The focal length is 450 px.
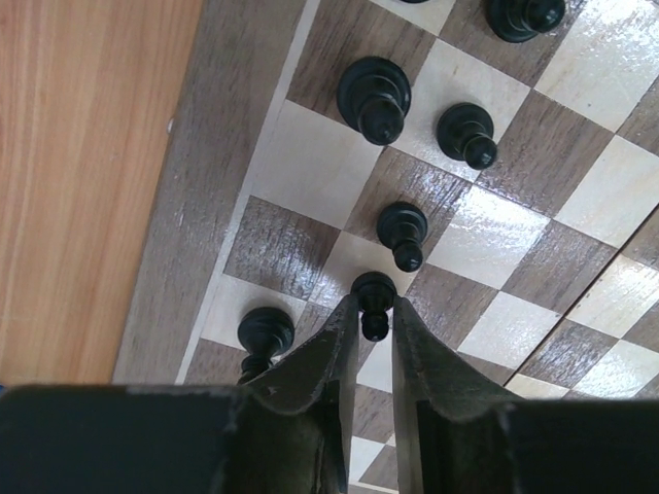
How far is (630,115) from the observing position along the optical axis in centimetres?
11.7

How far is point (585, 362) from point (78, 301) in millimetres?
206

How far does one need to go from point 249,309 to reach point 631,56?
139 mm

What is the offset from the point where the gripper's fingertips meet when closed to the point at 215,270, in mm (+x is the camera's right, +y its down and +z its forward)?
(-52, -11, 3)

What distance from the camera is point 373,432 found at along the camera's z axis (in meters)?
0.19

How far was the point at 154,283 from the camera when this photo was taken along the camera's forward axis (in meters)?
0.15

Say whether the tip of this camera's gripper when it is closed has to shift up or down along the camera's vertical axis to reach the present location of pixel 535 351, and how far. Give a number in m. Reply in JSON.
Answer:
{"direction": "down", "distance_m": 0.022}

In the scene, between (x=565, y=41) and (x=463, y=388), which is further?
(x=565, y=41)

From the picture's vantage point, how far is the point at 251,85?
0.395ft

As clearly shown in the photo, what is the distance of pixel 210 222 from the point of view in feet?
0.47

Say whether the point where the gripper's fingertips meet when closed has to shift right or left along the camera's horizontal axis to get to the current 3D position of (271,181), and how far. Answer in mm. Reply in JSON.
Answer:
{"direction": "left", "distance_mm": 32}

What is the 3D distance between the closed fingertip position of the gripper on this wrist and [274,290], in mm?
35

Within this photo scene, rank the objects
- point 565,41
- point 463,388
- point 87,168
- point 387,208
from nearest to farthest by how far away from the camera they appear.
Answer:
point 463,388, point 565,41, point 387,208, point 87,168

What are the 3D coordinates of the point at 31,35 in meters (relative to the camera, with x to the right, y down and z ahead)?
(-0.087, -0.062, 0.140)

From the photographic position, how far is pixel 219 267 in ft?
0.49

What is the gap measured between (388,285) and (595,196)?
71 millimetres

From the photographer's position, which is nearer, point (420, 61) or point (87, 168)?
point (420, 61)

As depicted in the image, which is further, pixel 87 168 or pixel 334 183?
pixel 87 168

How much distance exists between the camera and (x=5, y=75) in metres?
0.15

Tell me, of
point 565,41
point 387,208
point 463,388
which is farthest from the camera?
point 387,208

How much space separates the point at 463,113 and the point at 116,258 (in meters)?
0.14

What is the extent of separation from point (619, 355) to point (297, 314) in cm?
12.8

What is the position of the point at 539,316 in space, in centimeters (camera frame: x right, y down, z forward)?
(7.7, 2.5, 15.5)

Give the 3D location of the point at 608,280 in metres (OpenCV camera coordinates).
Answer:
(0.098, 0.012, 0.146)

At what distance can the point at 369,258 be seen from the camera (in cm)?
14.6

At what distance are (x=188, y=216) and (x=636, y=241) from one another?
0.476ft

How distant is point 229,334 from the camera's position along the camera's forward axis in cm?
16.5
